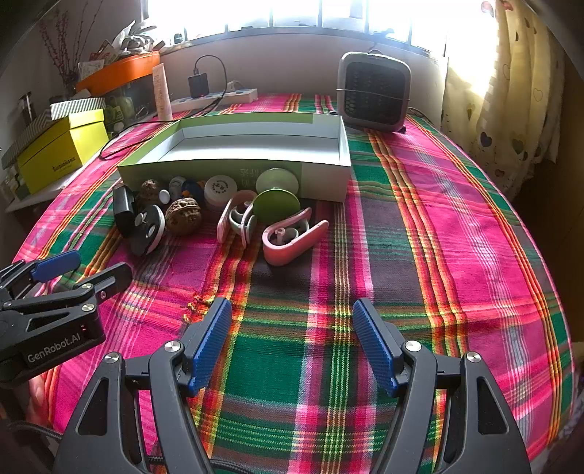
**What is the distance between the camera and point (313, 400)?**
89 mm

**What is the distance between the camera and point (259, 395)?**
91 mm

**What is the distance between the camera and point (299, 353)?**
106 mm

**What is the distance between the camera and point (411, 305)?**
122 mm

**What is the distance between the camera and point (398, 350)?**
68 mm

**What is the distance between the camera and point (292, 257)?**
141 mm

